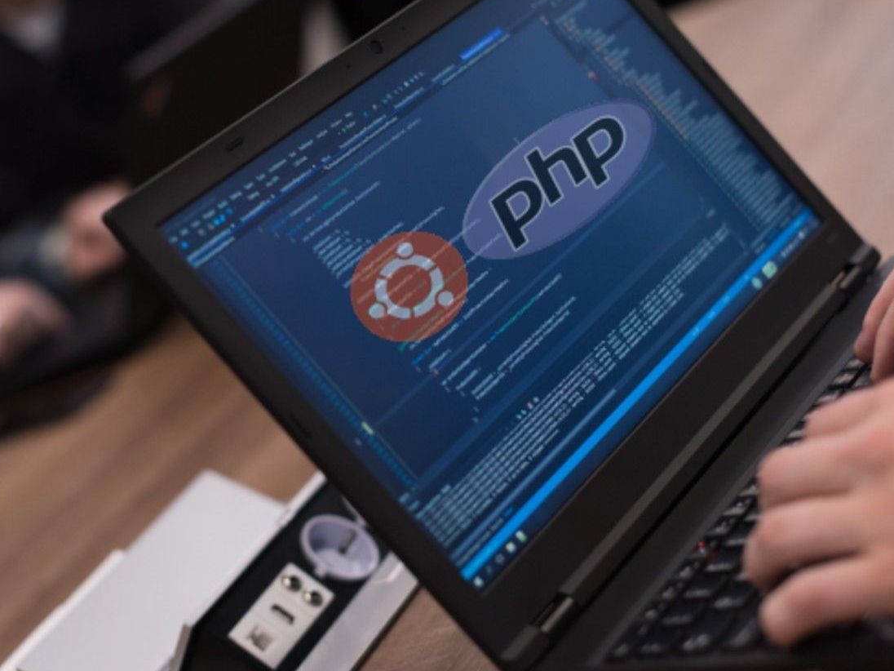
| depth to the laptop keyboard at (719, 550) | 769mm |
